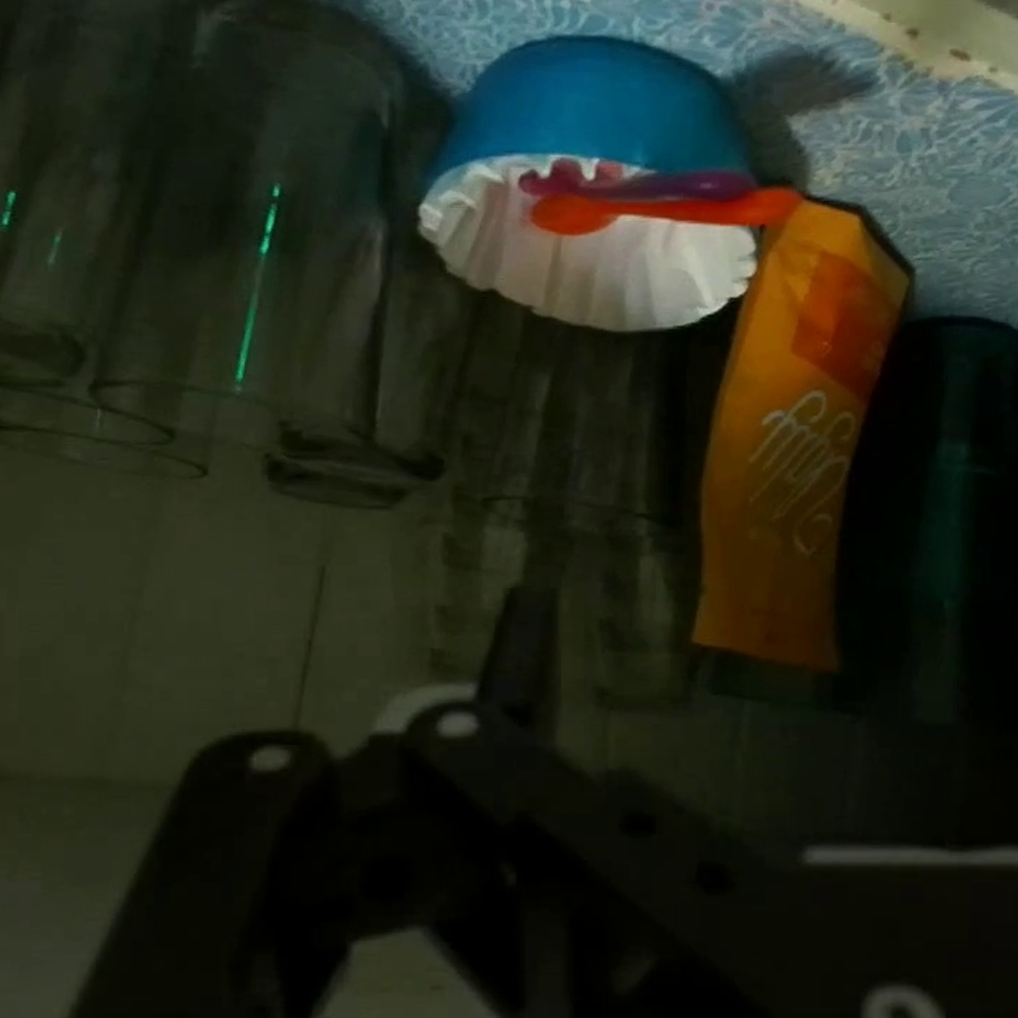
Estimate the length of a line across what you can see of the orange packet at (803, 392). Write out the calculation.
Actual size ≈ 17.7 cm
Edge pixels: (754, 656), (838, 209)
Size in the image = √((838 - 754)² + (656 - 209)²) = 455 px
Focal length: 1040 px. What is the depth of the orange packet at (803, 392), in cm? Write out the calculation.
Distance = focal length × actual size / size in the image = 1040 × 17.7 / 455 = 40.5 cm
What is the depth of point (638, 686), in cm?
52.7
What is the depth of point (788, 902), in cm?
8.0
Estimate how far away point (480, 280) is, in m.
0.388
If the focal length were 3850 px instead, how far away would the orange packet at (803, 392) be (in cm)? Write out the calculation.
Distance = focal length × actual size / size in the image = 3850 × 17.7 / 455 = 149.8 cm
